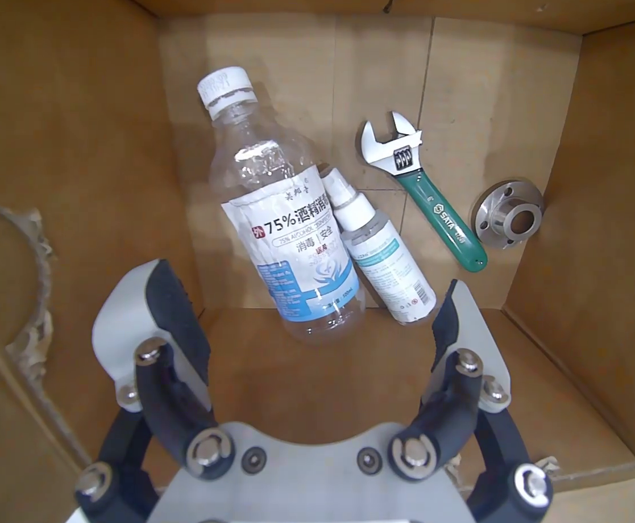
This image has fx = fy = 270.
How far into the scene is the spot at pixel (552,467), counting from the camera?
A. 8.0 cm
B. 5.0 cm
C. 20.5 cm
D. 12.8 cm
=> D
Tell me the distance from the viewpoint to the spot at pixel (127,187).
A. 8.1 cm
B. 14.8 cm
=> B
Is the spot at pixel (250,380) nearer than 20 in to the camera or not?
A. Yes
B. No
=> A
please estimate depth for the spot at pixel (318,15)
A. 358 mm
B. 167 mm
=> B
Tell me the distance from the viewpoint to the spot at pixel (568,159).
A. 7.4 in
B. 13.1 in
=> A
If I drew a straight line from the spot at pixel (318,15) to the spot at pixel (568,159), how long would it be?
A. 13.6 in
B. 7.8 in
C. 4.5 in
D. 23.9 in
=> B
